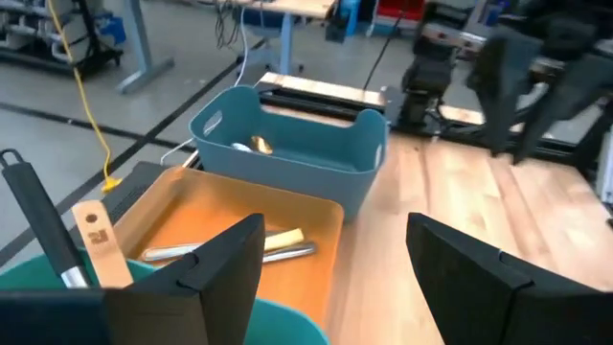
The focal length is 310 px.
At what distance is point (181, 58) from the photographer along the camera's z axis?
10.154ft

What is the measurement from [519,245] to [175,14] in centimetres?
477.5

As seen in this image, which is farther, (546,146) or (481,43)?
(546,146)

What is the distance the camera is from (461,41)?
232 millimetres

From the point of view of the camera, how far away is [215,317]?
0.07 meters

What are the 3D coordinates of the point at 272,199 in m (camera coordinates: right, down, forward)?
(-0.051, 0.034, 0.432)

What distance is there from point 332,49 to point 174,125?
2233 millimetres

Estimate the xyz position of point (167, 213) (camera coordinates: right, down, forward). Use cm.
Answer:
(-20.4, 5.4, 44.4)

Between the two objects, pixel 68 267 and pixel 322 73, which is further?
pixel 322 73

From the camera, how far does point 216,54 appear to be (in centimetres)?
326.7

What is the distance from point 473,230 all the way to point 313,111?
1.369ft

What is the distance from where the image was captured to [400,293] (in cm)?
39.5

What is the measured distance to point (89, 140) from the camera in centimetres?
196.9

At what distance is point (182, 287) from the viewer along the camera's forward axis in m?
0.06

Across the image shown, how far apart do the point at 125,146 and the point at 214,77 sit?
117.6cm

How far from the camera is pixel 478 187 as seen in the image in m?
0.58

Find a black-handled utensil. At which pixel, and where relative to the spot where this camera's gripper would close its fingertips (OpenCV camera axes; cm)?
(39, 225), offset (-23.2, 2.2, 14.3)

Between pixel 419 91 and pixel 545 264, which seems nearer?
pixel 545 264
